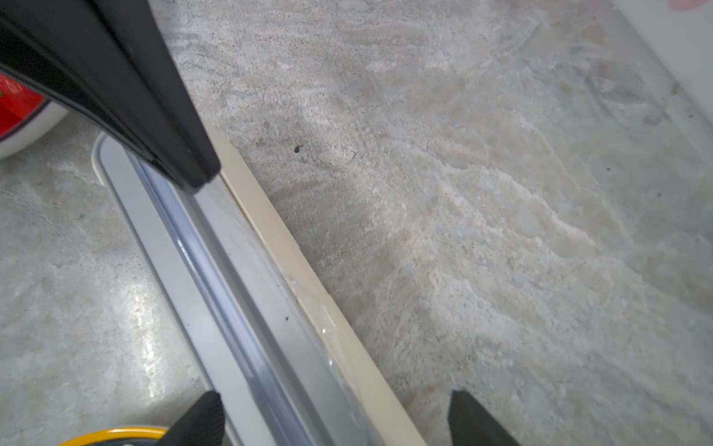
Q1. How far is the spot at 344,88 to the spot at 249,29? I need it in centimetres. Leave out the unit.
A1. 9

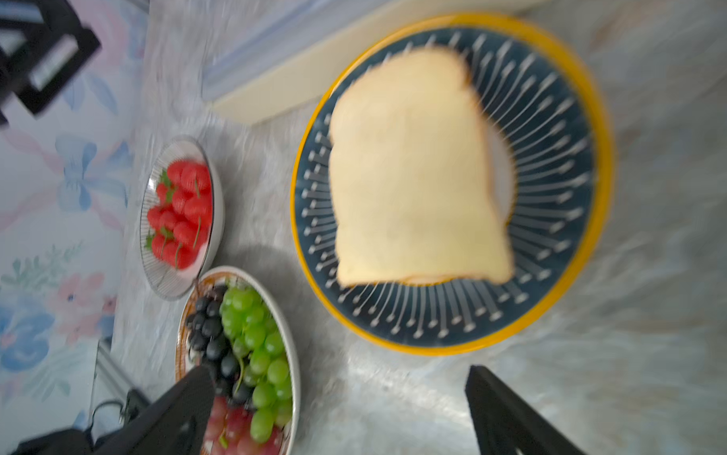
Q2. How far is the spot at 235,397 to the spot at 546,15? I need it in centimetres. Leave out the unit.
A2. 38

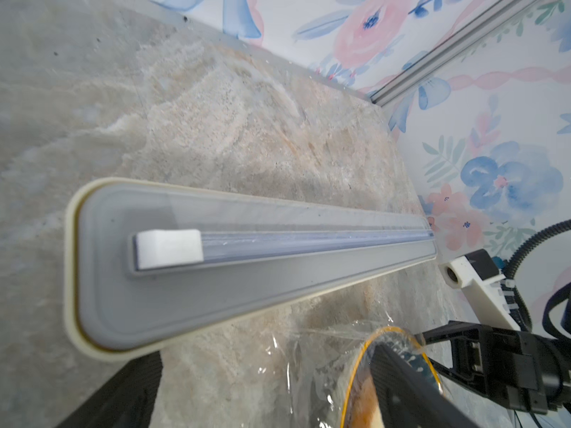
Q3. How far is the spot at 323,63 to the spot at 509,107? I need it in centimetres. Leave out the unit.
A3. 39

